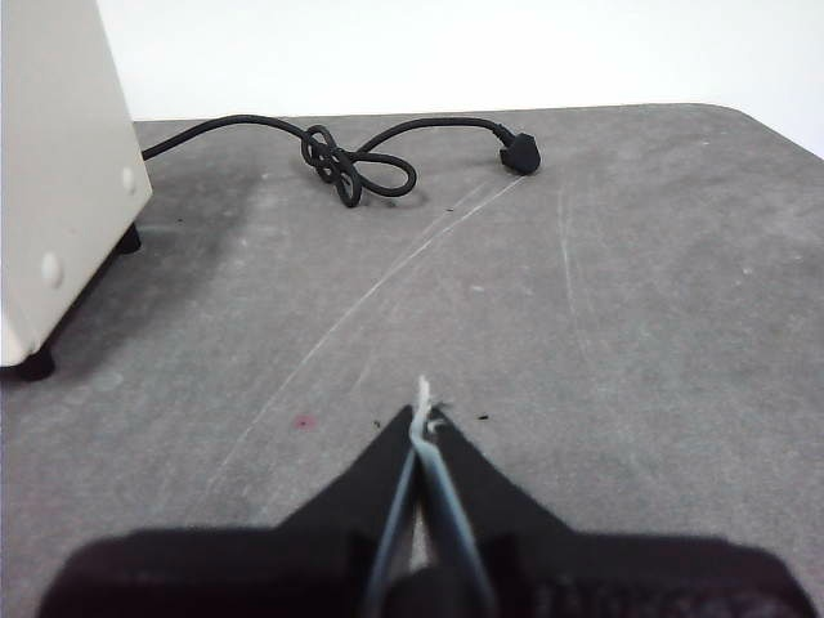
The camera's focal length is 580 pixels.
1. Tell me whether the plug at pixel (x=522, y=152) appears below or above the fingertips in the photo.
above
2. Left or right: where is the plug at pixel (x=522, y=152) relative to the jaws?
right
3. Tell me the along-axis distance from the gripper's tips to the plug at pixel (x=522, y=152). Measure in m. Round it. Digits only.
0.43
